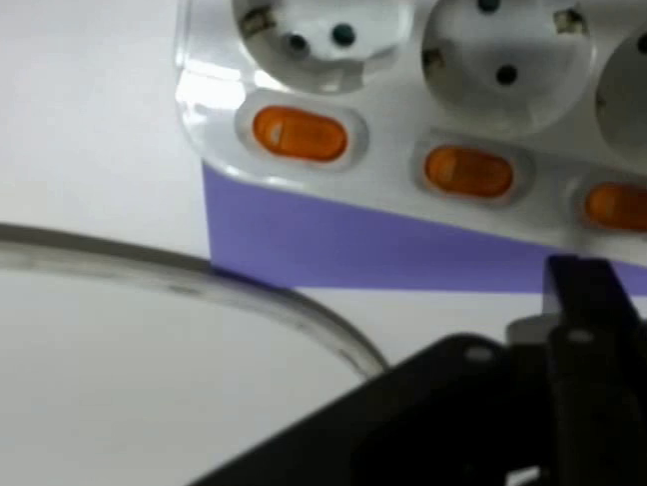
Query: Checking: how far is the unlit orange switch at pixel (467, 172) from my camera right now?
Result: From where the picture was taken, the unlit orange switch at pixel (467, 172) is about 7.0 inches away.
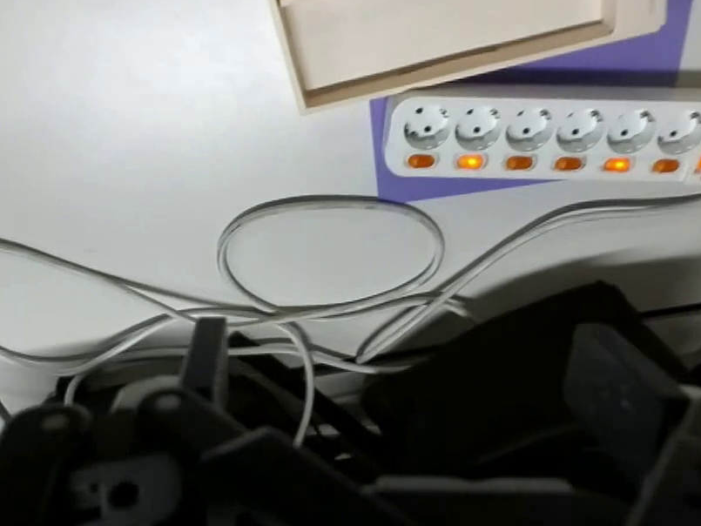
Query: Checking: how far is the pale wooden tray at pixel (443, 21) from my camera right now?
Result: From where the picture was taken, the pale wooden tray at pixel (443, 21) is about 20.5 inches away.
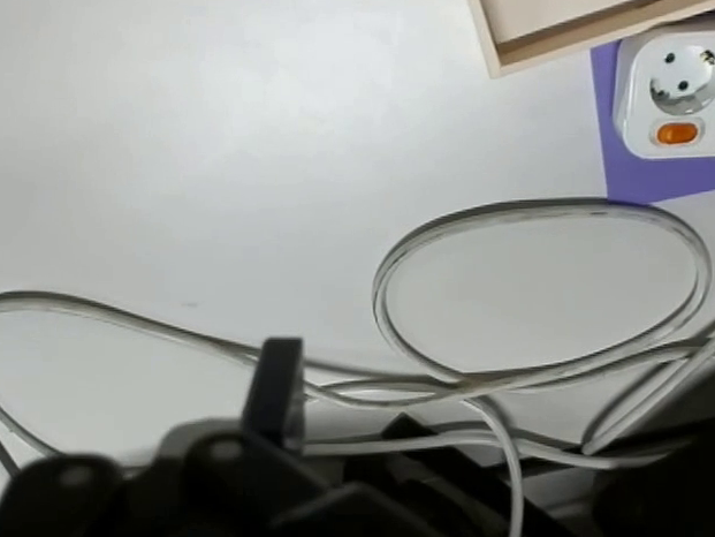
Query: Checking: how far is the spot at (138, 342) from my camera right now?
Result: From where the picture was taken, the spot at (138, 342) is about 23.8 inches away.
